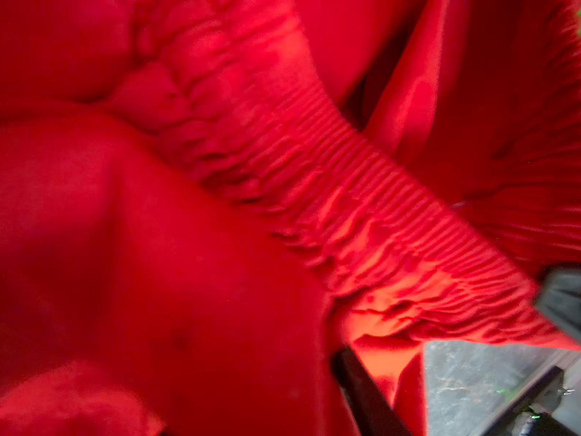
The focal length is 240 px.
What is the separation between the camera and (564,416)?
412mm

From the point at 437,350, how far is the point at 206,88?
1.003 feet

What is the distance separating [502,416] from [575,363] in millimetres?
194

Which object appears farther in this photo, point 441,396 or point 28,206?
point 441,396

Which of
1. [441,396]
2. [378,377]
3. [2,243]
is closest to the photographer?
[2,243]

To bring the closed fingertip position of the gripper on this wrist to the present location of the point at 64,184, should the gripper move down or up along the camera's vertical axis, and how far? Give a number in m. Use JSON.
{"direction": "up", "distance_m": 0.059}

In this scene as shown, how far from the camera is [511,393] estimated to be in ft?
1.151

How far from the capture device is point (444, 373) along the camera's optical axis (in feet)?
0.893

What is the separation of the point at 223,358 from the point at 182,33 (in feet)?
0.274

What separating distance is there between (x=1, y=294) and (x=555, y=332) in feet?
0.572

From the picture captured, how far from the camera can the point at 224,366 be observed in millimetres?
76

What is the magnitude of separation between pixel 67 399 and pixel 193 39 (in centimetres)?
10.9

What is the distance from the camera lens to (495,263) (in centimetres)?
8.1

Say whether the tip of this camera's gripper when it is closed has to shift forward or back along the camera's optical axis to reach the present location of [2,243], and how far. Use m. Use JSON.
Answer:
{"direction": "back", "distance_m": 0.029}

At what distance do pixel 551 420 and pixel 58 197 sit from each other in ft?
1.816

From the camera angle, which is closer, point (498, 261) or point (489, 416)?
point (498, 261)

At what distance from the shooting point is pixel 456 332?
3.80 inches

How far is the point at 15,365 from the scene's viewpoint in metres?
0.070

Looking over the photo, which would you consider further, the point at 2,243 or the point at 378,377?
the point at 378,377

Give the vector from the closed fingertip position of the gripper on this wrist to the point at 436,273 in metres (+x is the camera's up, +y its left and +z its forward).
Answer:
(0.033, -0.052, -0.011)

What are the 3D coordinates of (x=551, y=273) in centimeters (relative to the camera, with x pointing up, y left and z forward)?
(-1.7, -8.5, 8.2)

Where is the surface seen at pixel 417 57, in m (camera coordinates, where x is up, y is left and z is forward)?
(0.066, -0.055, 0.108)

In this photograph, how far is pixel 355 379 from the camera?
0.242 ft

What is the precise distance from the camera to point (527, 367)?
35.5 centimetres

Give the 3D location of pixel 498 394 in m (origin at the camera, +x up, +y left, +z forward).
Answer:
(-0.220, -0.276, 0.334)

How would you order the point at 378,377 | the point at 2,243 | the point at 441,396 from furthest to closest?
the point at 441,396, the point at 378,377, the point at 2,243

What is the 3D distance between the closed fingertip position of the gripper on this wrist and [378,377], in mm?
45
